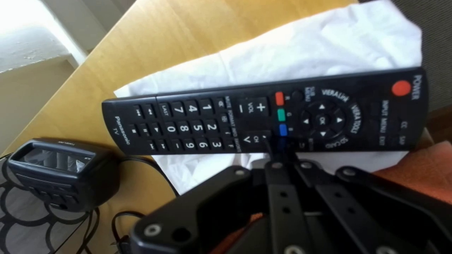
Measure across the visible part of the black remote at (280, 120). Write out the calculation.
Real size ≈ 21.6 cm
Edges: (112, 137), (427, 107)
Apparent size = √((427 - 112)² + (137 - 107)²) = 316 px
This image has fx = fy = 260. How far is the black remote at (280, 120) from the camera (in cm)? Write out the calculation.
Distance = focal length × real size / apparent size = 260 × 21.6 / 316 = 17.8 cm
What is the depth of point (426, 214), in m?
0.094
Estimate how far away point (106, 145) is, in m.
0.251
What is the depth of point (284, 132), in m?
0.168
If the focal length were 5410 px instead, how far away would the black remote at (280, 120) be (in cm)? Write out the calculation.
Distance = focal length × real size / apparent size = 5410 × 21.6 / 316 = 369.8 cm
